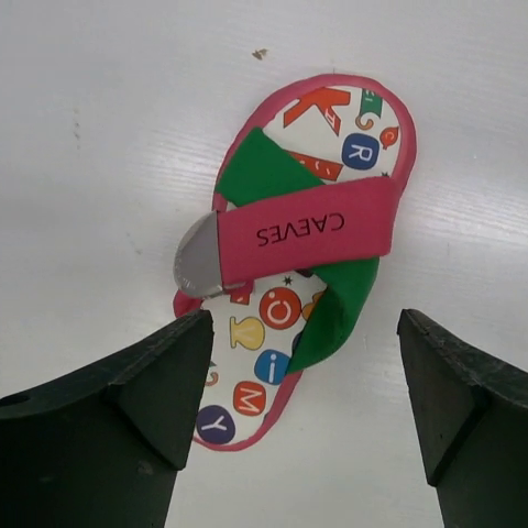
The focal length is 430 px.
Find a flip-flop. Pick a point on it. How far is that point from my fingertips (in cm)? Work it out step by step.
Where the fingertips would meet: at (305, 316), depth ≈ 14.9 cm
Flip-flop: at (281, 263), depth ≈ 22.5 cm
Ahead = object depth - fingertip depth = 22.5 - 14.9 = 7.6 cm
Right of the fingertips ≈ -1.6 cm
Down from the fingertips ≈ -2.0 cm
Straight-line distance = √(ahead² + right² + down²) = √(7.6² + (-1.6)² + (-2.0)²) = 8.0 cm
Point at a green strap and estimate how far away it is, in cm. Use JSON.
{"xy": [261, 171], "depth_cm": 24.5}
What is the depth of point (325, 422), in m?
0.31
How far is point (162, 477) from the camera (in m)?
0.11
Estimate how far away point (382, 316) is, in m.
0.30
